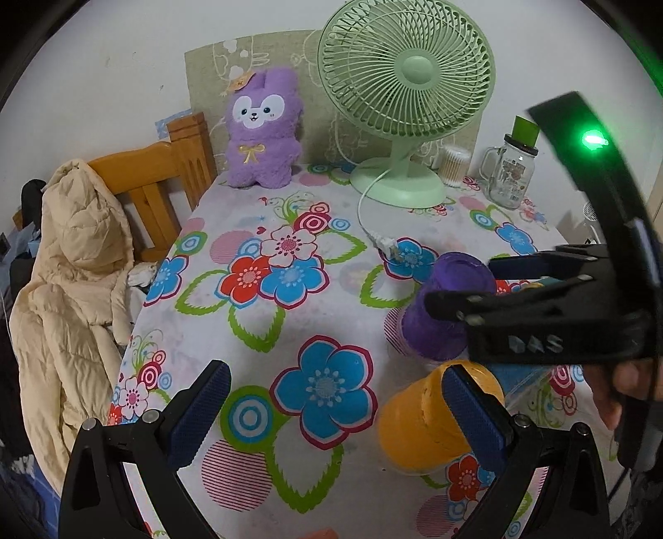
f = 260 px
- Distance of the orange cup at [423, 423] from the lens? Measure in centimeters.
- 11.0 cm
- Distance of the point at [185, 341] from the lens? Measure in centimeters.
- 21.6 cm
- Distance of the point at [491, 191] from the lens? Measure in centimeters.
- 40.5 cm
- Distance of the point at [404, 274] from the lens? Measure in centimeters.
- 27.8 cm
